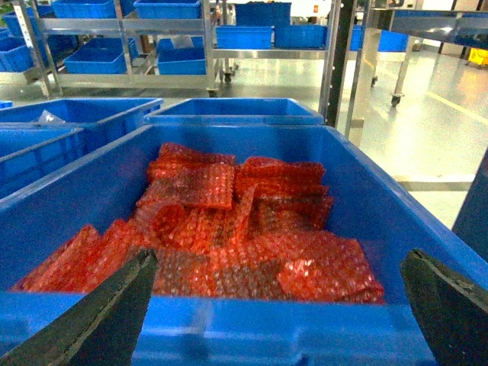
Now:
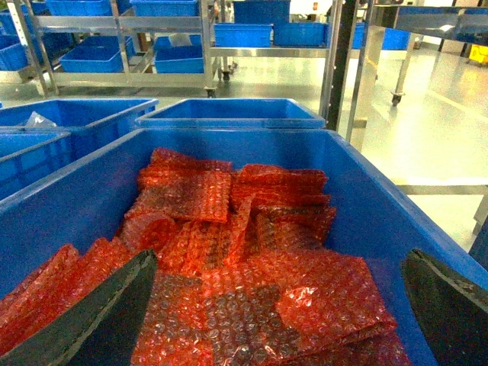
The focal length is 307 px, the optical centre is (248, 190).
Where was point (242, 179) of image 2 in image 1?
[245, 171]
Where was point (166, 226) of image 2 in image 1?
[176, 212]
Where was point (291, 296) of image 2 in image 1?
[291, 267]
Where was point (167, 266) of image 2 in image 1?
[178, 245]
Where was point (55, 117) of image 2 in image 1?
[64, 115]
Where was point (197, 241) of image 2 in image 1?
[204, 225]
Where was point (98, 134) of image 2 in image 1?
[108, 130]
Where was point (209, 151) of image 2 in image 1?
[213, 146]
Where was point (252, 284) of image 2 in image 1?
[255, 258]
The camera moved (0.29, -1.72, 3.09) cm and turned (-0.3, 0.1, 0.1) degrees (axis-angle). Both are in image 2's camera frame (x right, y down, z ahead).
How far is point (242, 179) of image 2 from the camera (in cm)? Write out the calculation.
Match in image 1: (245, 171)
Lens distortion: small
Corrected for the turn = (245, 171) rotated by (0.3, -0.1, -0.1) degrees = (244, 169)
Shift in y = 169 - 179 = -10 px
Pixels from centre = 169 - 190 = -21 px
Depth = (focal length * move down - pixels from centre * move ahead) / shift = (307 * (-1.72) - (-21) * 3.09) / (-10) = (-528.04 - (-64.89)) / (-10) = -463.15 / (-10) = 46.3 cm
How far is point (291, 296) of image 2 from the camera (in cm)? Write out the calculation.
Match in image 1: (291, 267)
Lens distortion: small
Corrected for the turn = (291, 267) rotated by (0.3, -0.1, -0.1) degrees = (291, 265)
Shift in y = 265 - 296 = -31 px
Pixels from centre = 265 - 190 = 75 px
Depth = (focal length * move down - pixels from centre * move ahead) / shift = (307 * (-1.72) - 75 * 3.09) / (-31) = (-528.04 - 231.75) / (-31) = -759.79 / (-31) = 24.5 cm
